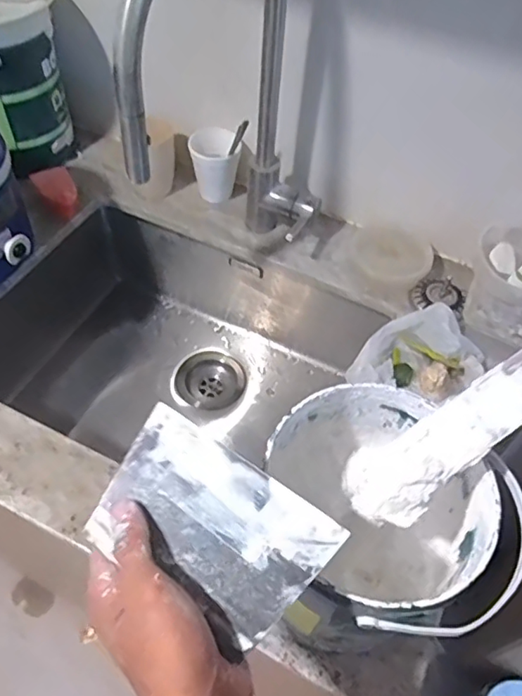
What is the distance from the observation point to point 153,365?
0.94 m

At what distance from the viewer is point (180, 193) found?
867 mm

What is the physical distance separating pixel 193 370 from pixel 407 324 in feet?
1.32

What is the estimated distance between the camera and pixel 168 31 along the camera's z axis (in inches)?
29.69

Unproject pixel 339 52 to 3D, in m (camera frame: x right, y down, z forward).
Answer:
(0.101, -0.380, 0.718)

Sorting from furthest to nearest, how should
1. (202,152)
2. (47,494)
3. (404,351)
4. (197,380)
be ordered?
(197,380) → (202,152) → (404,351) → (47,494)

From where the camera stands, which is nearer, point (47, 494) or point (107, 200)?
point (47, 494)

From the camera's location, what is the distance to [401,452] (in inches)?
15.63

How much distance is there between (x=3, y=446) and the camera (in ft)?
2.01

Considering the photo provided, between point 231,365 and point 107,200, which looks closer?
point 107,200

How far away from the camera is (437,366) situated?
0.67 meters

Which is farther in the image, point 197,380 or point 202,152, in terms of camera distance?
point 197,380

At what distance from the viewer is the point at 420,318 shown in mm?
692

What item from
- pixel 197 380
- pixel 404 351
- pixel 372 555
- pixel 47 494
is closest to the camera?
pixel 372 555

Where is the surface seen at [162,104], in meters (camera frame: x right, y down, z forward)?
(-0.147, -0.365, 0.836)

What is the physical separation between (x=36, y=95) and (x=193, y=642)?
798 mm

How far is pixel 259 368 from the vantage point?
0.96 metres

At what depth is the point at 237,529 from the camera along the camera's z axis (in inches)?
12.97

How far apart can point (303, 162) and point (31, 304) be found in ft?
1.87

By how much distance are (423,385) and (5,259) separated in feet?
1.80

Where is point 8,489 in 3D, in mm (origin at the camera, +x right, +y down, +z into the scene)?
(-265, 149, 587)

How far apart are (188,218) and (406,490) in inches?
23.31

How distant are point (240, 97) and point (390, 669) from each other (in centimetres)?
74.7
